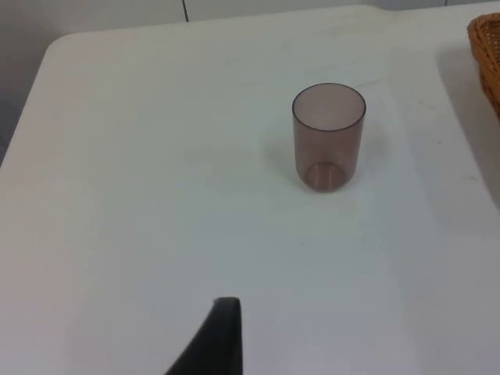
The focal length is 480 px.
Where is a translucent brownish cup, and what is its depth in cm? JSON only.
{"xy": [328, 137], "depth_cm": 43.5}
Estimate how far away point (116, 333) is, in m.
0.42
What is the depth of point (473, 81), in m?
0.60
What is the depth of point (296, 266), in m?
0.45
